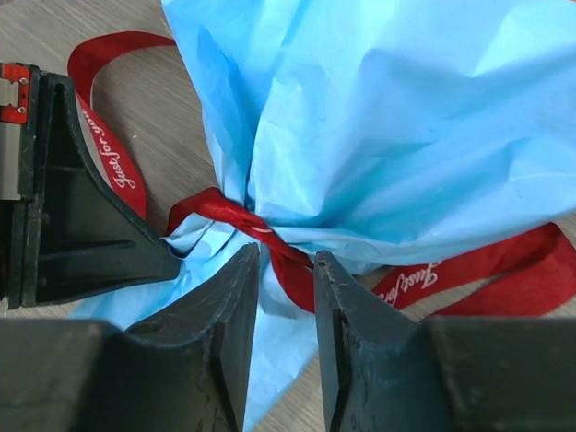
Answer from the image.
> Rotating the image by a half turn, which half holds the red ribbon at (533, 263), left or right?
left
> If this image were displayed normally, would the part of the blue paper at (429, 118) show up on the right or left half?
right
